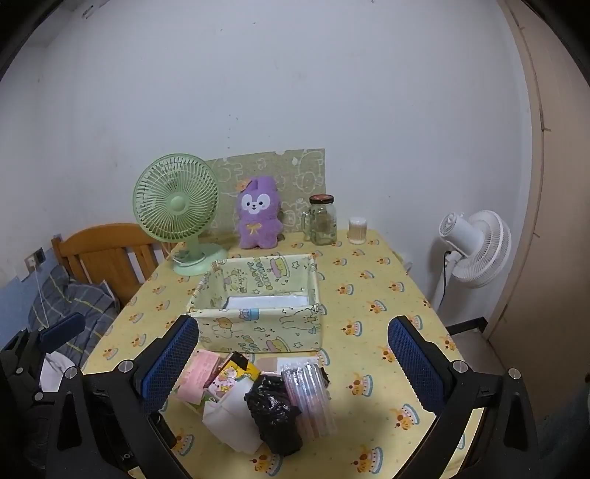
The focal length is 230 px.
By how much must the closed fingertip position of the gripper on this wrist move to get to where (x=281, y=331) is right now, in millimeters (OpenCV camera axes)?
(-19, 77, 183)

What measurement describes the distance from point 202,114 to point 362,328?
0.752m

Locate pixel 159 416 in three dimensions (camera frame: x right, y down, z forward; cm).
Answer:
(-5.3, 6.5, 6.0)

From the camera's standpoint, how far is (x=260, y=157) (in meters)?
0.674

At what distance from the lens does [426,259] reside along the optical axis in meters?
0.834

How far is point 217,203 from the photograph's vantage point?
0.536m

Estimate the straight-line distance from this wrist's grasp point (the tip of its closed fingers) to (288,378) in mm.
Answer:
161

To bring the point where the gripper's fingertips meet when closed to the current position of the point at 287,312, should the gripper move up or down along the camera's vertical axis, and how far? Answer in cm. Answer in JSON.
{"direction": "down", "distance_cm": 4.3}

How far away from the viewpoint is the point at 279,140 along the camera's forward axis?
64.9 centimetres

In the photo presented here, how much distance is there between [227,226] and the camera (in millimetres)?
777

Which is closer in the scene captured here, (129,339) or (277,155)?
(129,339)

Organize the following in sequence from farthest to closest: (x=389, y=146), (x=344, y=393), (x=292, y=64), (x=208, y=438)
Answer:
(x=389, y=146), (x=292, y=64), (x=344, y=393), (x=208, y=438)

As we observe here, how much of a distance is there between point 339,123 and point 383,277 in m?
0.482

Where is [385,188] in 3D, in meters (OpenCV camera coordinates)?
(0.314, -0.219, 0.712)

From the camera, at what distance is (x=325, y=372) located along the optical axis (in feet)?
0.983

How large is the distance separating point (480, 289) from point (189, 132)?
1531 millimetres

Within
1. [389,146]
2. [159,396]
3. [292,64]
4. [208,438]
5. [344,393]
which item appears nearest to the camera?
[159,396]

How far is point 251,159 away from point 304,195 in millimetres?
210

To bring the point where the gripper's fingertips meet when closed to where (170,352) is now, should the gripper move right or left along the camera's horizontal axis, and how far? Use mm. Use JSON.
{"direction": "left", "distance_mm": 52}

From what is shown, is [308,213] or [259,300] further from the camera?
[308,213]

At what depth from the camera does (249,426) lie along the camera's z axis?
204mm

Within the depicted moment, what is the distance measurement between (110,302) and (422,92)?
1533 millimetres

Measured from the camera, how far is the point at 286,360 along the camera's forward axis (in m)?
0.311

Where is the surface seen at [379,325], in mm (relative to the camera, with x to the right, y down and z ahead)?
(155, 131, 371)

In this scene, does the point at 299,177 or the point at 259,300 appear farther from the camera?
the point at 299,177

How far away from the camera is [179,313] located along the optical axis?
43.9cm

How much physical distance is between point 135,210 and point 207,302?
0.287 m
